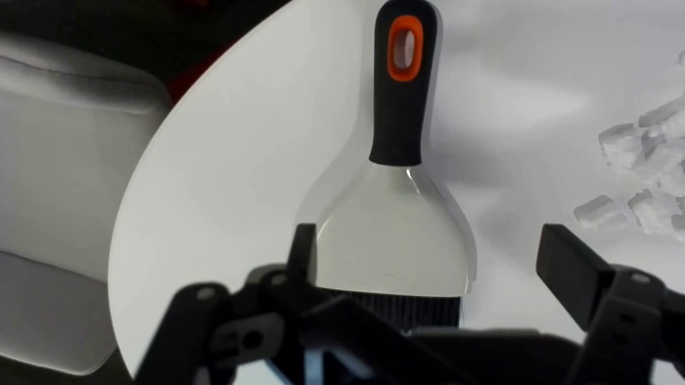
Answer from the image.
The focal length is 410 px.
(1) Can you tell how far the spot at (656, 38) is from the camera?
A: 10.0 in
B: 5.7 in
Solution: A
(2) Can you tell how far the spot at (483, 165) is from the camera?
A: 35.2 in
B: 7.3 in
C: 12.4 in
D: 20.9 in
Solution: C
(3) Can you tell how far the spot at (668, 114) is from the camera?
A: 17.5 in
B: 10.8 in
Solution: B
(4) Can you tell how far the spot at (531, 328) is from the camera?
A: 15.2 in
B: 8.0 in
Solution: A
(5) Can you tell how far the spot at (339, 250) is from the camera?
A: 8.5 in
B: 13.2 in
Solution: B
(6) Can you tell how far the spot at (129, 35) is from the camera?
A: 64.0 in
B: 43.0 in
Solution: B
